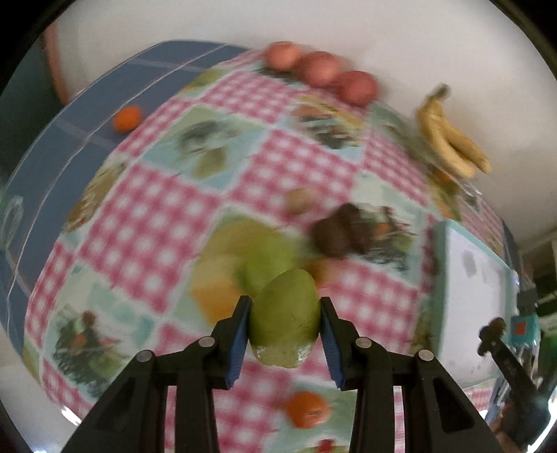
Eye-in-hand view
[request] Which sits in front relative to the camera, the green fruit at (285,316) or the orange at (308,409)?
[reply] The green fruit.
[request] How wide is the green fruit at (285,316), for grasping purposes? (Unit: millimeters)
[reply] Approx. 33 millimeters.
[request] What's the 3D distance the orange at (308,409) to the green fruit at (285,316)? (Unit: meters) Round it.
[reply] Approx. 0.11 meters.
